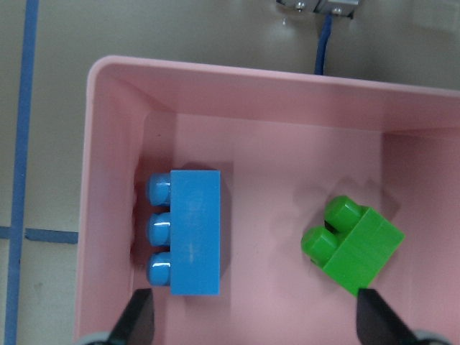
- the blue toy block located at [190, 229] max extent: 9.6 cm.
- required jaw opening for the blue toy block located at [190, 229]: 5.7 cm.
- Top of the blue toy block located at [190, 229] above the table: 3.6 cm.
